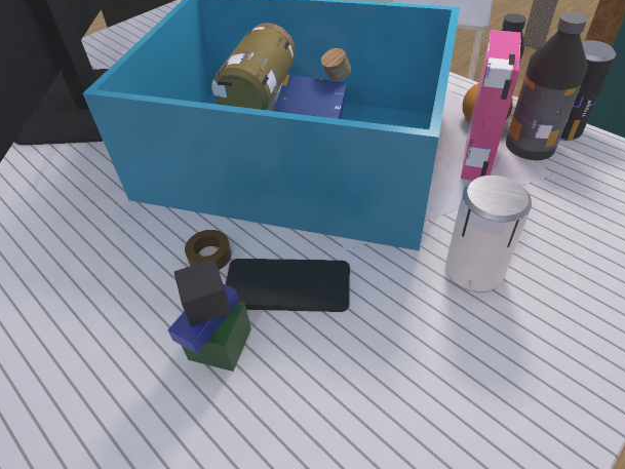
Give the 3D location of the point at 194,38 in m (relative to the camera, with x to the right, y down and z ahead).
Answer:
(-0.184, -0.306, 0.760)

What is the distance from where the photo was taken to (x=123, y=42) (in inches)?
39.84

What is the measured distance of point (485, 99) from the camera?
0.588 metres

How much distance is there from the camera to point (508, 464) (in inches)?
17.25

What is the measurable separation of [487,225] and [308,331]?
0.215 meters

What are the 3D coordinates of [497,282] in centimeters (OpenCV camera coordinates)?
(20.4, 5.3, 54.8)

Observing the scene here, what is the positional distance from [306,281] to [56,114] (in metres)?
0.555

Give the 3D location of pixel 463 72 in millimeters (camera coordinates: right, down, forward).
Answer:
(818, -880, 2656)

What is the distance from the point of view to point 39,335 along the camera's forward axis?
546 millimetres

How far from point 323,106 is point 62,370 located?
435 millimetres

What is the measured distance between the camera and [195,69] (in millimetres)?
780

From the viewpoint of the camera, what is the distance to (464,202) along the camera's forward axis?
19.32 inches

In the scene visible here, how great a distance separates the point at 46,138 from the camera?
30.66 inches

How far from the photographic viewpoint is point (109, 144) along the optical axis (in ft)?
2.004

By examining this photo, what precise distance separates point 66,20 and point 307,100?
413 mm

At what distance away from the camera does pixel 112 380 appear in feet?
1.663
